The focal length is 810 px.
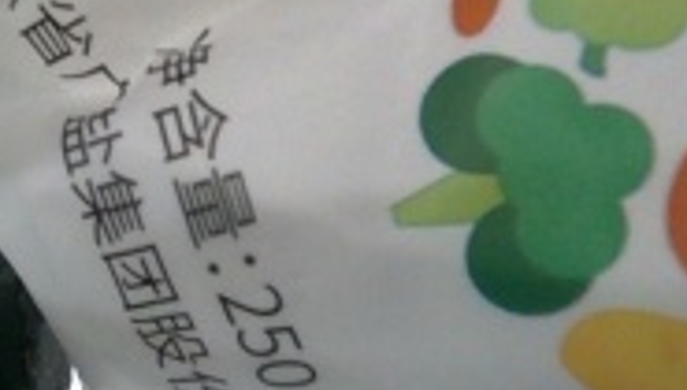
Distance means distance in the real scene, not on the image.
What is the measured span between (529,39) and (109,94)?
0.109ft

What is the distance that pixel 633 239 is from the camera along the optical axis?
2.55 inches

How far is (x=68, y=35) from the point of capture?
68mm

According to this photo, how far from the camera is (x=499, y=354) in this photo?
69 millimetres

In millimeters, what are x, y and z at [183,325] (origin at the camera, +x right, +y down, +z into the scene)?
(-14, 11, 69)

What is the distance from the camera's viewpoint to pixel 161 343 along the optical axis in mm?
70

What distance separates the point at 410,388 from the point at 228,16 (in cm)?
3.4

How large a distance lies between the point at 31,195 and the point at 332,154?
27 mm

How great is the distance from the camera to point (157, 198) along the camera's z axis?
0.07 metres

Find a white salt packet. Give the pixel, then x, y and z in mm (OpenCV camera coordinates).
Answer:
(417, 65), at (5, -10, 63)

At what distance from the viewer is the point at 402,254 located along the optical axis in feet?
0.21

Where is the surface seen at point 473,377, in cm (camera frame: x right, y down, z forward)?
(1.0, 1.5, 7.0)

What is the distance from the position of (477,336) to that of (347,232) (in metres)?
0.01

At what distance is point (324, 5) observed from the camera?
0.06 m

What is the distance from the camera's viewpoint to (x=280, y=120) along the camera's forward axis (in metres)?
0.06
